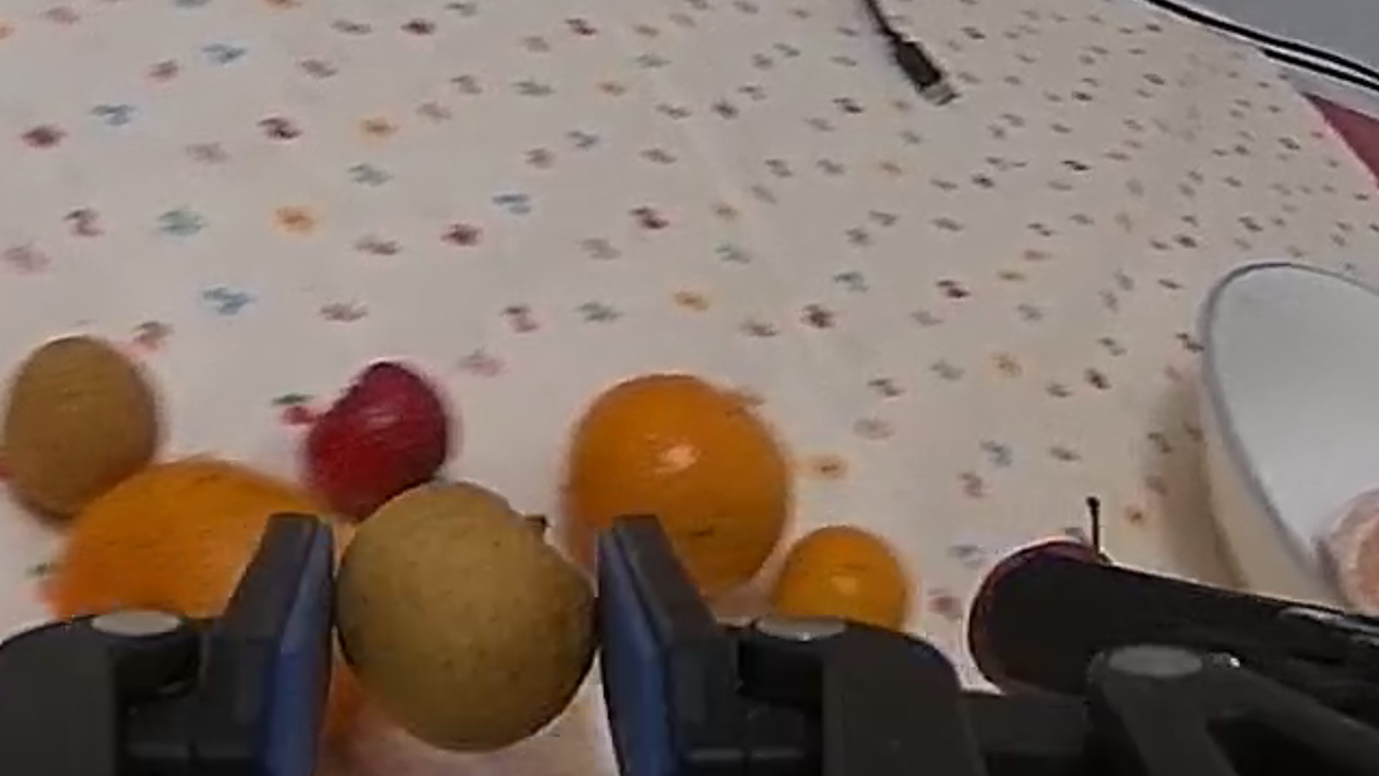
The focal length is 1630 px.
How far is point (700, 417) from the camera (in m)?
0.268
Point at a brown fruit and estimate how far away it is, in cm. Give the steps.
Pixel: (83, 421)
Edge pixels: (3, 469), (141, 372)
Span in pixels = √((141 − 3)² + (469 − 372)²) = 169 px
Physical span ≈ 2.6 cm
Distance = focal length × physical span / span in pixels = 1630 × 2.6 / 169 = 25.1 cm
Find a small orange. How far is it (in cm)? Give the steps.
Pixel: (678, 450)
Edge pixels: (570, 455), (786, 505)
Span in pixels = √((786 − 570)² + (505 − 455)²) = 222 px
Physical span ≈ 3.8 cm
Distance = focal length × physical span / span in pixels = 1630 × 3.8 / 222 = 27.9 cm
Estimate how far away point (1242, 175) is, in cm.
57.4
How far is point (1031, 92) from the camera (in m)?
0.551
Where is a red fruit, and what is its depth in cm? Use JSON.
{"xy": [386, 430], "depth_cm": 25.7}
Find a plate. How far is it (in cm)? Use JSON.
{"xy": [1332, 391], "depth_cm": 40.0}
